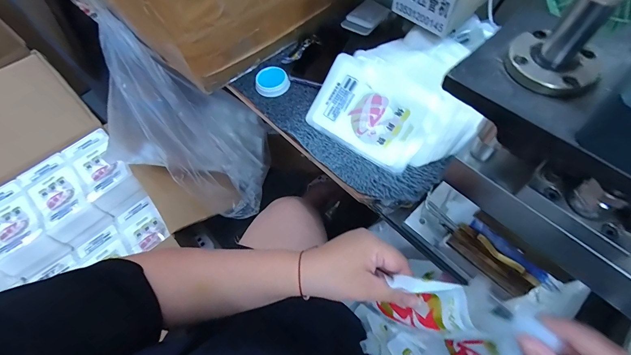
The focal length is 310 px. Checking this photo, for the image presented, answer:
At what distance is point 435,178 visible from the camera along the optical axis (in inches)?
18.08

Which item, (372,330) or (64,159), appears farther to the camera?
(64,159)

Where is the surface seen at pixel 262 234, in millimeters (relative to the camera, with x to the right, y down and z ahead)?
(-100, 108, 584)

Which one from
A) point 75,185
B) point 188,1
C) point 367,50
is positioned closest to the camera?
point 188,1

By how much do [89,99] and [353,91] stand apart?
1602 mm

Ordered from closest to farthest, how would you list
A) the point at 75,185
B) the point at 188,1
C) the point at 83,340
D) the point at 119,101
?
the point at 83,340, the point at 188,1, the point at 119,101, the point at 75,185

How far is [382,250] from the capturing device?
33.0 cm

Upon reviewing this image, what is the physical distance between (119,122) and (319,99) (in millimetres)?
510

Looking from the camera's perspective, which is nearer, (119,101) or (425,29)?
(425,29)

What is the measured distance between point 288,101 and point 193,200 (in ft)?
1.35

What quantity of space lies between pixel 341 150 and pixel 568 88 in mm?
336

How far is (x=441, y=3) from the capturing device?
44.0 centimetres

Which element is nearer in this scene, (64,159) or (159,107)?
(159,107)

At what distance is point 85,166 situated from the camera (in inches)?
34.82

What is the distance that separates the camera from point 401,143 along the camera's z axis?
48.3cm

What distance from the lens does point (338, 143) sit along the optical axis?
510 mm

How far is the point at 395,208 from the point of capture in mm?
460

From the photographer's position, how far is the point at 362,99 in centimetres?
50.0

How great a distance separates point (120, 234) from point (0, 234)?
11.47 inches

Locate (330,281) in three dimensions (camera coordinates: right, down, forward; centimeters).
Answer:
(1.6, 11.2, 33.3)

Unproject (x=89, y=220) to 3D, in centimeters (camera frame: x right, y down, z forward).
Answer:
(-61.9, 11.8, 84.3)

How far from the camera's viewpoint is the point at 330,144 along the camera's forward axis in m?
0.51

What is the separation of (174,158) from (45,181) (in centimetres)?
46.2
